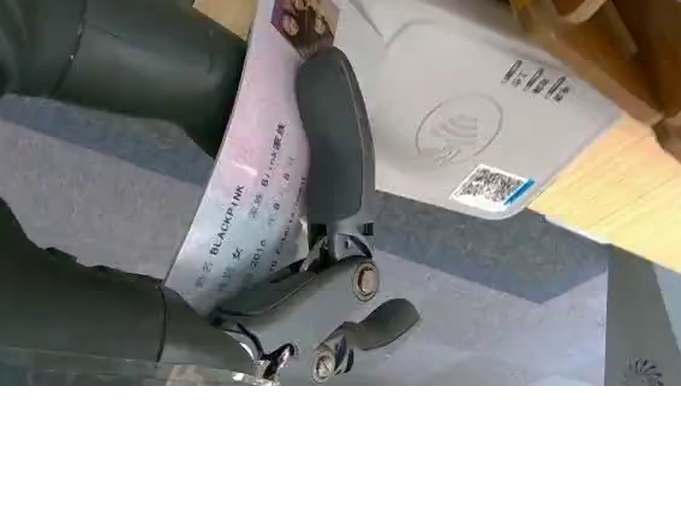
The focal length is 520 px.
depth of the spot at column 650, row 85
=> I'd say 11.2 centimeters.
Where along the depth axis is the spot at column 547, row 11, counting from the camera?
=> The depth is 10.6 centimeters.
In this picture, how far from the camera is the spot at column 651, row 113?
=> 10.8 centimeters or so.
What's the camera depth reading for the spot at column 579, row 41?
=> Maybe 10.5 centimeters.
